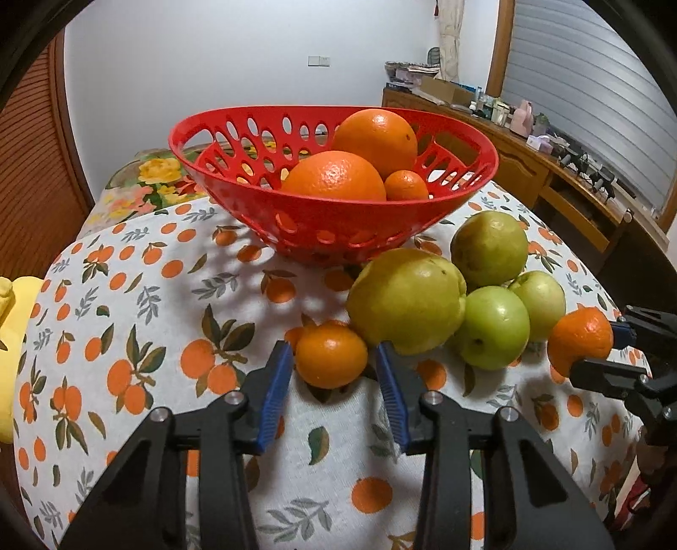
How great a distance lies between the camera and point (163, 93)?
1.142 meters

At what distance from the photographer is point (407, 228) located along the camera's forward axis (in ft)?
0.416

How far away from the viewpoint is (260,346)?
0.150m

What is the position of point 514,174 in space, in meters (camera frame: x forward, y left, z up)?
(1.024, -0.915, 0.546)

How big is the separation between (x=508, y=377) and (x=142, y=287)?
28.7 cm

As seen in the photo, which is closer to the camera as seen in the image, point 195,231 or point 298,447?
point 298,447

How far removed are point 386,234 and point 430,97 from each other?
1.835m

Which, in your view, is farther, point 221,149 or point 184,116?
point 184,116

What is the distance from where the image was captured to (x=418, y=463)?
0.107 meters

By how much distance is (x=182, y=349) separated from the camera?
0.465 ft

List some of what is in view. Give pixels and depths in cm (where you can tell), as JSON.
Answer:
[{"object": "wooden sideboard", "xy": [550, 169]}, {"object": "red perforated basket", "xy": [461, 182]}, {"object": "cloth", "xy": [169, 322], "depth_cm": 15.3}, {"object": "small mandarin", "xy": [406, 186], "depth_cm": 18.2}]

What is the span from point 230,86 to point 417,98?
1.339 metres

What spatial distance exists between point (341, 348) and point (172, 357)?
0.109m

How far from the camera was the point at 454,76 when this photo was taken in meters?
1.381

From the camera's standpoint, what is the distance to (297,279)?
0.189 m

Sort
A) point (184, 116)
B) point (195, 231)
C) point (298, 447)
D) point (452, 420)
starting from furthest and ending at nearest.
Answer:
point (184, 116) > point (195, 231) > point (298, 447) > point (452, 420)

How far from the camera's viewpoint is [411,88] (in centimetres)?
149.0

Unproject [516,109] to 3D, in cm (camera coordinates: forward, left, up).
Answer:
(108.8, -115.4, 110.4)
